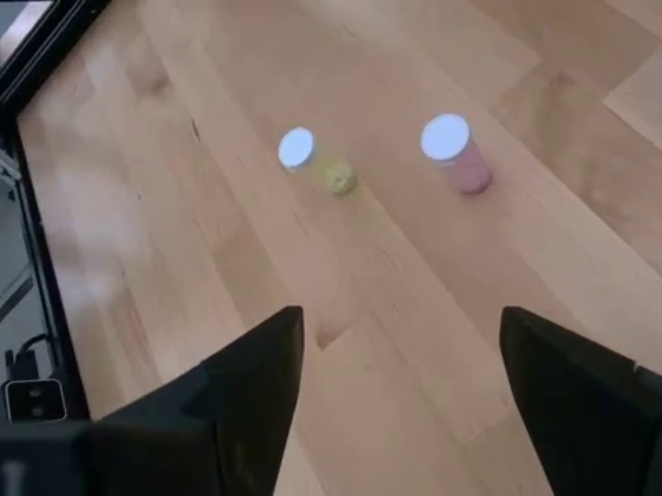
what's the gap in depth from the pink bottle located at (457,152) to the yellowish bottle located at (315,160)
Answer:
roughly 5.7 centimeters
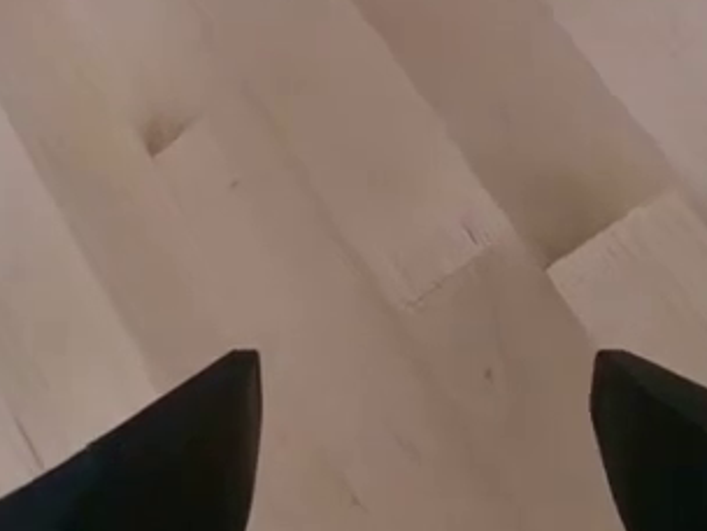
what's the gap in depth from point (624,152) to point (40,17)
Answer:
roughly 7.9 centimeters
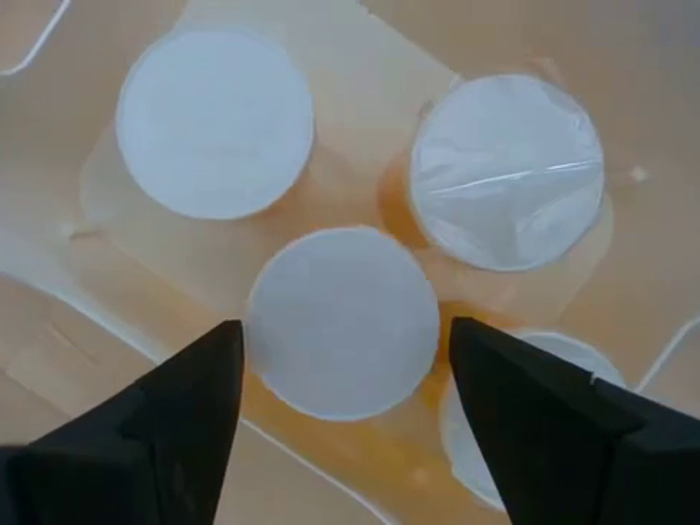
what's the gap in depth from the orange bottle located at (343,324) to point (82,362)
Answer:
roughly 6.7 centimeters
